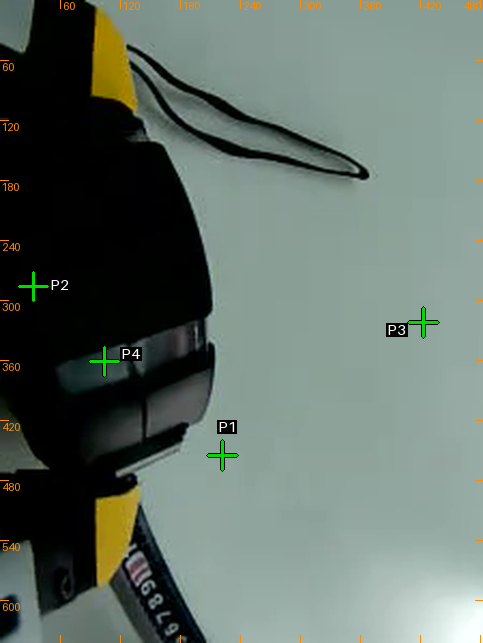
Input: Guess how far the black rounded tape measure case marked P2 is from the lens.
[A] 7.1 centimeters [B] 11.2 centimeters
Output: [A]
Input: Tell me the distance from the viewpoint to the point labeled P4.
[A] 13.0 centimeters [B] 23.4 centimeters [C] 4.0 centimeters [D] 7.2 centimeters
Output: [D]
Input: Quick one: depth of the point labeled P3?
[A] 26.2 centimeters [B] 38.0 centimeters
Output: [A]
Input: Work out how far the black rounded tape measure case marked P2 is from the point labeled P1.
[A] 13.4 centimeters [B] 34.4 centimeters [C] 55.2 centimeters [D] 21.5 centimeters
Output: [A]
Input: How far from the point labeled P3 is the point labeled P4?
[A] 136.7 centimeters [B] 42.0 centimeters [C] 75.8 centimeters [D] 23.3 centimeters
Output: [D]
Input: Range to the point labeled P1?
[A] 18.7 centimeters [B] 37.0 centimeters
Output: [A]
